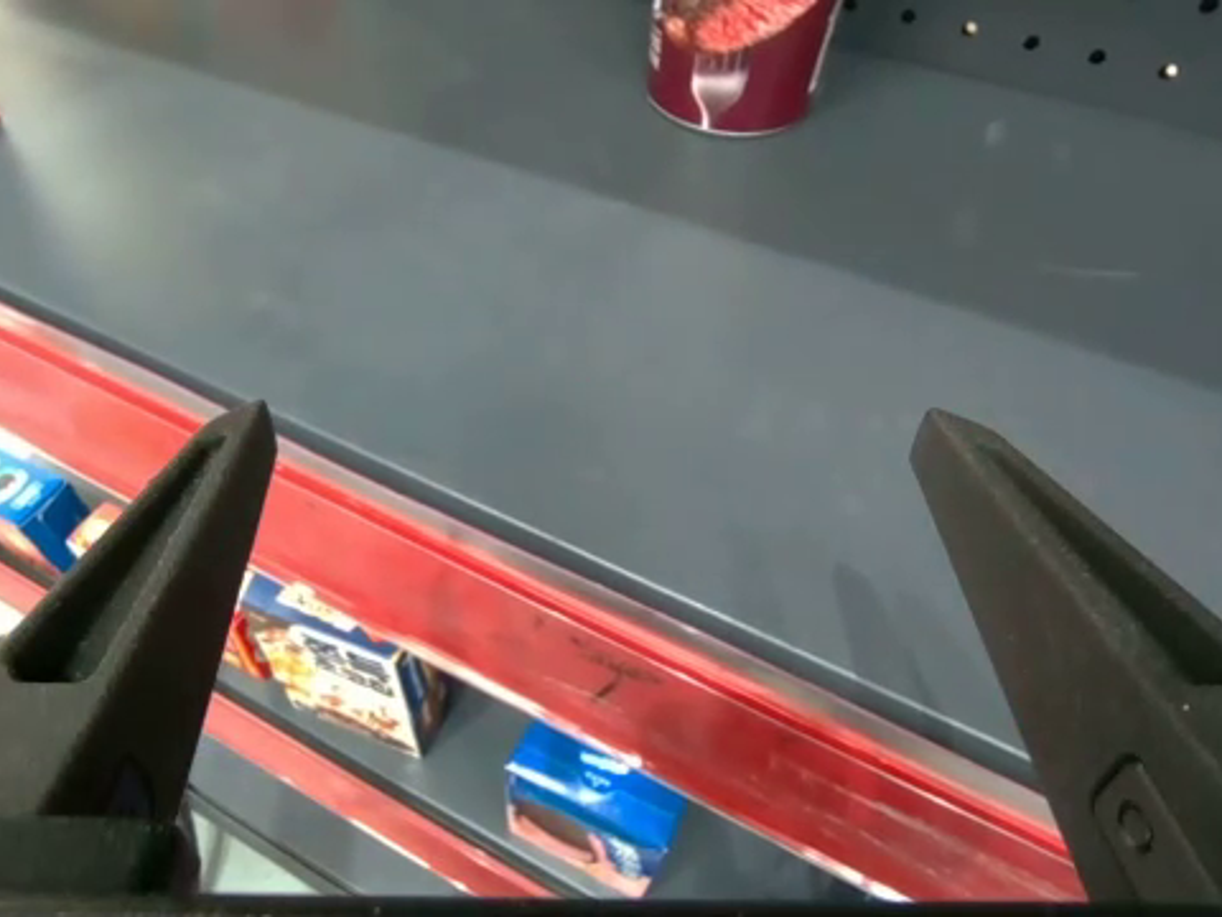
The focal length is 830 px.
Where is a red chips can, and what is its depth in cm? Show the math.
Location: (739, 49)
Opposite edges: (650, 67), (821, 67)
Apparent span = 821 - 650 = 171 px
Actual span ≈ 7.0 cm
Depth = focal length × actual span / apparent span = 830 × 7.0 / 171 = 34.0 cm
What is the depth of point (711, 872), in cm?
55.4
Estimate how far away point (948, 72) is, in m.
0.355
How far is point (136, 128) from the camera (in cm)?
33.8
